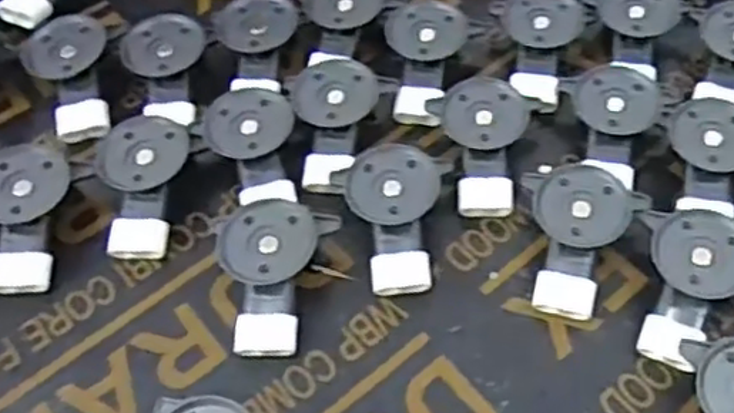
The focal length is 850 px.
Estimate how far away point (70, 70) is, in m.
0.442
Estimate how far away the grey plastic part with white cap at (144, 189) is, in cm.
41.1
